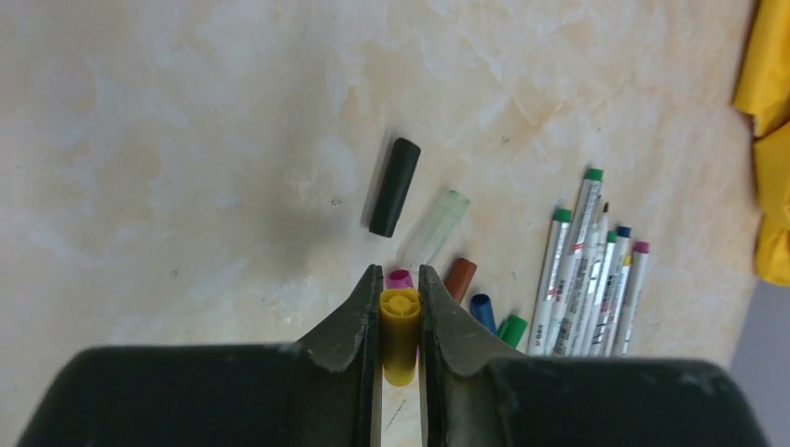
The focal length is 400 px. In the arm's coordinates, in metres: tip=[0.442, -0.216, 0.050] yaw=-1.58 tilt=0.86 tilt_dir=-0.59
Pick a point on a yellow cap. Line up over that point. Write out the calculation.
Yellow cap: pixel (399, 303)
Spot straight below the gripper: (360, 255)
Gap right in the image ~ -0.020 m (measured parallel to the ground, though from here the point appears right of the landing spot)
Gap up in the image ~ 0.004 m
Image right, in the arm's axes = (cos(yaw), sin(yaw)) = (cos(-1.58), sin(-1.58)) = (-0.009, -1.000)
Image up, in the arm's axes = (-sin(yaw), cos(yaw)) = (1.000, -0.009)
Move = gap right * image right + gap up * image up = -0.020 * (-0.009, -1.000) + 0.004 * (1.000, -0.009) = (0.004, 0.020) m
Goal = tip + move = (0.442, -0.216) + (0.004, 0.020) = (0.446, -0.196) m
Distance to move = sqrt(0.004**2 + 0.020**2) = 0.02040 m
Lined up to begin with (within 0.02 m)? 0.02040 >= 0.02, so no
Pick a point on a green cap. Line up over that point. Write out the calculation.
Green cap: pixel (514, 325)
Spot straight below the gripper: (360, 255)
Gap right in the image ~ 0.103 m
Gap up in the image ~ -0.058 m
Image right, in the arm's axes = (cos(yaw), sin(yaw)) = (cos(-1.58), sin(-1.58)) = (-0.009, -1.000)
Image up, in the arm's axes = (-sin(yaw), cos(yaw)) = (1.000, -0.009)
Move = gap right * image right + gap up * image up = 0.103 * (-0.009, -1.000) + (-0.058) * (1.000, -0.009) = (-0.059, -0.102) m
Goal = tip + move = (0.442, -0.216) + (-0.059, -0.102) = (0.383, -0.318) m
Distance to move = sqrt((-0.059)**2 + (-0.102)**2) = 0.118 m
Lined up to begin with (within 0.02 m)? 0.118 >= 0.02, so no
